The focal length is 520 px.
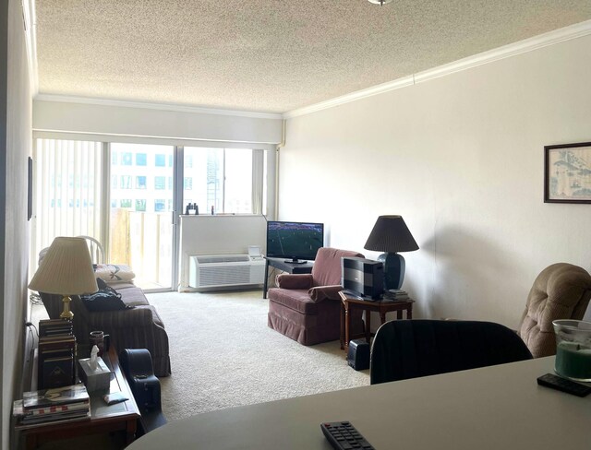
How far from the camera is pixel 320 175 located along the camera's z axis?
656 cm

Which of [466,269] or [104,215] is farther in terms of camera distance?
[104,215]

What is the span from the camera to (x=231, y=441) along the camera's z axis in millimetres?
1019

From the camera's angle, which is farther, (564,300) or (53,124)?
(53,124)

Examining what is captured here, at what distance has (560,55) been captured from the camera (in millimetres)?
3588

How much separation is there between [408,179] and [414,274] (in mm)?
921

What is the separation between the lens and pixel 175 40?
390 cm

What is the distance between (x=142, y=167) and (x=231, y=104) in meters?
1.52

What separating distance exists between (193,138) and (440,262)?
157 inches

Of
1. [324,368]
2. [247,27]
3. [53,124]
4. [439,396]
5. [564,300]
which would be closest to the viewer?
[439,396]

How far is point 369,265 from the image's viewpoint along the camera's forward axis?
4.46m

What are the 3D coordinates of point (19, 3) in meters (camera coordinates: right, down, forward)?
(-1.28, -1.03, 2.39)

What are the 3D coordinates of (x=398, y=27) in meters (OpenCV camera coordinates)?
(0.71, -1.36, 3.53)

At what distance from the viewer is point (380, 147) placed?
5426 millimetres

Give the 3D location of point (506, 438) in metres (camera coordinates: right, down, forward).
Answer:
(0.43, 0.43, 1.05)

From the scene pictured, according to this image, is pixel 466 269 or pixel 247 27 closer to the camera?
pixel 247 27

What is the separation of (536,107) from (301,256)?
3477 millimetres

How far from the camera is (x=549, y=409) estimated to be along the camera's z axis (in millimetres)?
1202

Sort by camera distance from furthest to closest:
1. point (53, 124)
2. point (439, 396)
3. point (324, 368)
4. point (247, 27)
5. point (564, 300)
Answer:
1. point (53, 124)
2. point (324, 368)
3. point (247, 27)
4. point (564, 300)
5. point (439, 396)

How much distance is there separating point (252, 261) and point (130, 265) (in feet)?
5.55

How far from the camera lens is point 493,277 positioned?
13.5 ft

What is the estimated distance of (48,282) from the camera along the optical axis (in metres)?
2.77

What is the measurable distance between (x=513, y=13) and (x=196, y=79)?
3.13m
